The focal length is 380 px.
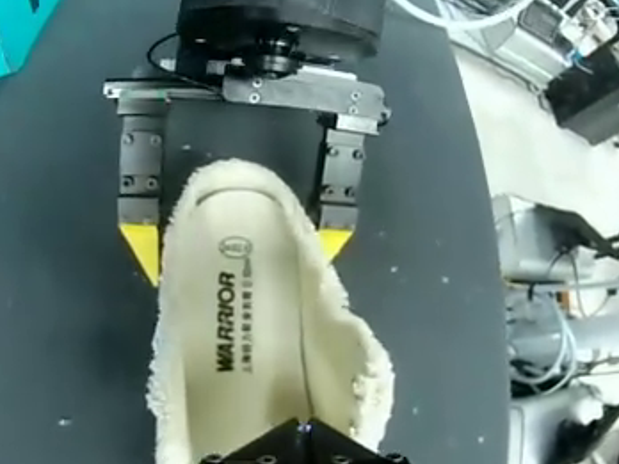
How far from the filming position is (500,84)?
1.75 m

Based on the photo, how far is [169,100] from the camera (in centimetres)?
15.6

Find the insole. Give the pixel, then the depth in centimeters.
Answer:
(248, 333), 17.9 centimeters

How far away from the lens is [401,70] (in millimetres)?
336

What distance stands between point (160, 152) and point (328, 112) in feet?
0.26

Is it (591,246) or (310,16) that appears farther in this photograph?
(591,246)

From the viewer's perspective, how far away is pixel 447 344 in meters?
0.25

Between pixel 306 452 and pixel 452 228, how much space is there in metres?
0.24

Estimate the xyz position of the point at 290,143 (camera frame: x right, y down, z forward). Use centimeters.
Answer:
(-1.3, -6.4, 26.3)

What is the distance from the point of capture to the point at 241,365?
0.17 m

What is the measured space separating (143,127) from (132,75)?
0.411 feet

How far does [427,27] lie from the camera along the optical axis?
389mm

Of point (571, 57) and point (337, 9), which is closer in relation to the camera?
point (337, 9)

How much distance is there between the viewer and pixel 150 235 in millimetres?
165

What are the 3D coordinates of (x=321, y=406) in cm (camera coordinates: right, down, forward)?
(0.5, 7.7, 15.4)

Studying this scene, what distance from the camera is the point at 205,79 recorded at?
15.9 cm

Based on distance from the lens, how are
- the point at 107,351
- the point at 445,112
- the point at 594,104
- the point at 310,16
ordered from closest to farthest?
1. the point at 310,16
2. the point at 107,351
3. the point at 445,112
4. the point at 594,104

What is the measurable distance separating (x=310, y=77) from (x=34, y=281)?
0.19 meters
